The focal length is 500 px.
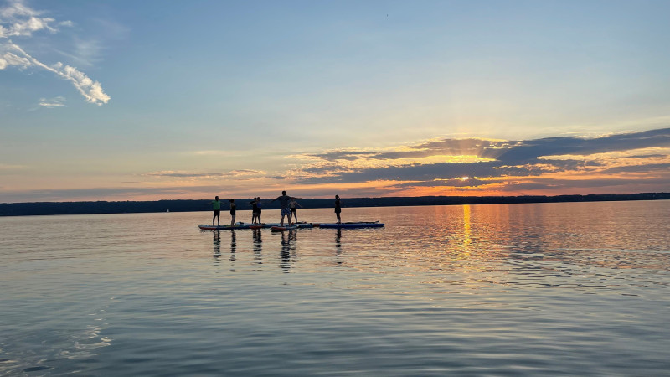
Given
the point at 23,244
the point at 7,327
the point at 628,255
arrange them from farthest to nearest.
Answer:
the point at 23,244 → the point at 628,255 → the point at 7,327

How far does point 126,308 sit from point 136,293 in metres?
2.47

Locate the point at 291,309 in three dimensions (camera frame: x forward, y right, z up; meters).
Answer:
(13.43, -1.19, -3.28)

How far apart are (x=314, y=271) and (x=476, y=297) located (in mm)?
8190

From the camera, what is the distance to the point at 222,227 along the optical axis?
173ft

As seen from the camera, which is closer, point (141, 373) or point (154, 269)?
point (141, 373)

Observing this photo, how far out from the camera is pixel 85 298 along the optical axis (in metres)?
15.6

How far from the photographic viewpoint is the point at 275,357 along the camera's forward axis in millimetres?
9172

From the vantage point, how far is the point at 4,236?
180ft

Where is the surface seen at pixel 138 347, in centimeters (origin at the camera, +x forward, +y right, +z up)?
(1002, -397, -321)

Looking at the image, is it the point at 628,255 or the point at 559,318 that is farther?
the point at 628,255

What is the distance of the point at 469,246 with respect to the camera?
32531mm

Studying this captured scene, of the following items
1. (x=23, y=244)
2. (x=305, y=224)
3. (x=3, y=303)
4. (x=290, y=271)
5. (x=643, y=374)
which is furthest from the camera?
(x=305, y=224)

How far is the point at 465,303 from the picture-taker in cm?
1386

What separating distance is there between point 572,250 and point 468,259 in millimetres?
8384

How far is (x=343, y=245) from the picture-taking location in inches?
1315

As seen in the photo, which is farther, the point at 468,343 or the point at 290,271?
the point at 290,271

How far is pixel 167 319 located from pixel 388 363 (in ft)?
21.1

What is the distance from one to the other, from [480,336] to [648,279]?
1123 cm

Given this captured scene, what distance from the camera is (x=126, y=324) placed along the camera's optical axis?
12.1 meters

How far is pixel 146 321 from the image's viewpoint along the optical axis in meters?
12.3

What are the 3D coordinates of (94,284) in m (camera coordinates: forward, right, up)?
(18.44, -8.95, -3.57)

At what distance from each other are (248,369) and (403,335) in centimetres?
360
